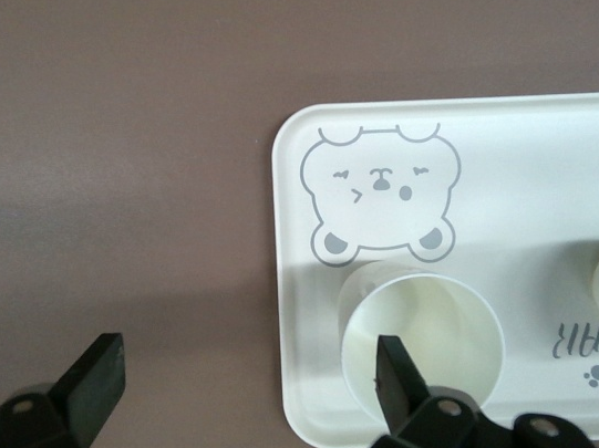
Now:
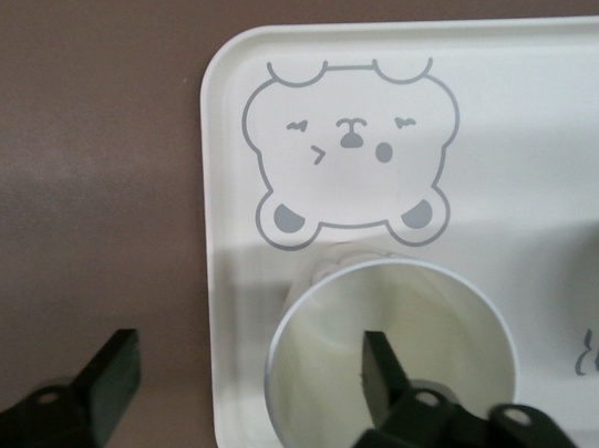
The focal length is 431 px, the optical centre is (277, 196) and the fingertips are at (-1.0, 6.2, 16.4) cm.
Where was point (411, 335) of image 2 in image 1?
[427, 329]
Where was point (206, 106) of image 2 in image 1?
[276, 162]
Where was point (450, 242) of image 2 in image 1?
[456, 259]
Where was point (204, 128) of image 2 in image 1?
[274, 178]
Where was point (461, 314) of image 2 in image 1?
[465, 311]
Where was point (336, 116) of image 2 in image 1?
[369, 167]
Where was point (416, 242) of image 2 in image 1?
[431, 259]
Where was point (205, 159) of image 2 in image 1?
[276, 201]
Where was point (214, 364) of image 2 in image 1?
[282, 355]
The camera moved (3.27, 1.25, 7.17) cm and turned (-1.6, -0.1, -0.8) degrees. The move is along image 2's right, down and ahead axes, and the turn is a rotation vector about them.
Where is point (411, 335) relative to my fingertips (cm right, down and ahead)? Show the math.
Match in image 1: (427, 329)
Lens distortion: small
Corrected for the turn = (427, 329) rotated by (1.6, 0.1, 0.8) degrees = (425, 318)
Parallax in y = 318 − 335 = -17 px
Pixels from centre = 318 − 196 = 122 px
Depth = (focal length × move down − pixels from centre × move ahead) ÷ parallax = (431 × 1.25 − 122 × 7.17) ÷ (-17) = (538.75 − 874.74) ÷ (-17) = -335.99 ÷ (-17) = 19.8 cm
Right of the camera = (x − centre x) × depth ÷ focal length = (411 − 277) × 19.8 ÷ 431 = 6.2 cm
Down from the camera = (y − centre y) × depth ÷ focal length = (335 − 196) × 19.8 ÷ 431 = 6.4 cm
Offset = (right, down, depth) − fingertips = (6.2, 6.4, 19.8) − (-1.0, 6.2, 16.4) = (7.2, 0.2, 3.4) cm
Between the fingers? no
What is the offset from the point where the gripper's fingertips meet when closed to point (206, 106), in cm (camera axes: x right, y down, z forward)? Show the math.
Match in image 1: (276, 162)
Lens distortion: small
Corrected for the turn = (276, 162) rotated by (1.6, 0.1, 0.8) degrees = (277, 150)
Parallax in x = 277 − 206 = 71 px
Pixels from centre = 277 − 277 = 0 px
Depth = (focal length × move right − pixels from centre × move ahead) ÷ parallax = (431 × 3.27 − 0 × 7.17) ÷ 71 = (1409.37 − 0) ÷ 71 = 1409.37 ÷ 71 = 19.9 cm
Right of the camera = (x − centre x) × depth ÷ focal length = (206 − 277) × 19.9 ÷ 431 = -3.3 cm
Down from the camera = (y − centre y) × depth ÷ focal length = (106 − 196) × 19.9 ÷ 431 = -4.2 cm
Offset = (right, down, depth) − fingertips = (-3.3, -4.2, 19.9) − (-1.0, 6.2, 16.4) = (-2.3, -10.4, 3.5) cm
Between the fingers? no
